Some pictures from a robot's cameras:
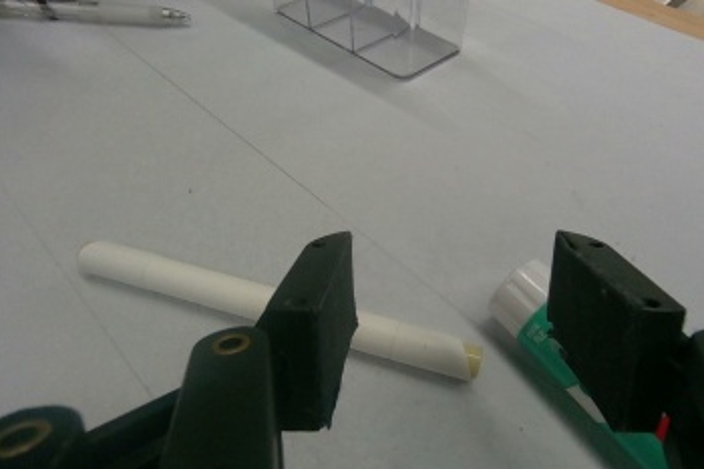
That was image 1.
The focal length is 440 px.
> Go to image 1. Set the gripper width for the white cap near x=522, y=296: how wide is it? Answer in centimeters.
1.4 centimeters
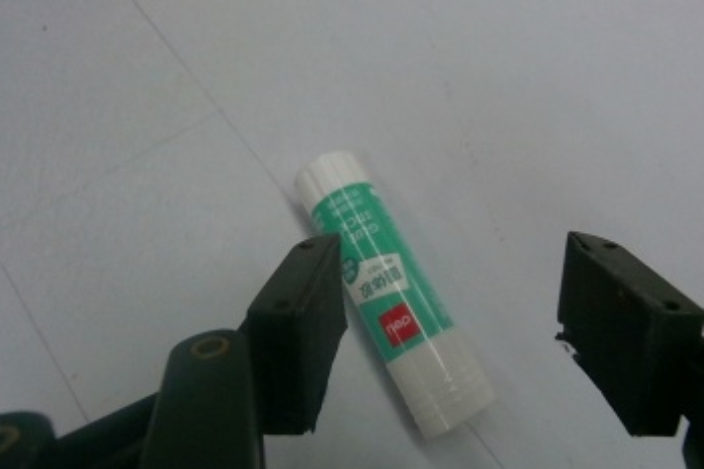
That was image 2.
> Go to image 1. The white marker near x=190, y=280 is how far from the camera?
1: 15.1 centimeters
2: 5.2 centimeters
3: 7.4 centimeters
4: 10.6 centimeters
1
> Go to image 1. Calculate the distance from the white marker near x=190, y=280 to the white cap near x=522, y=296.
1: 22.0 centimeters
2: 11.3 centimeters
2
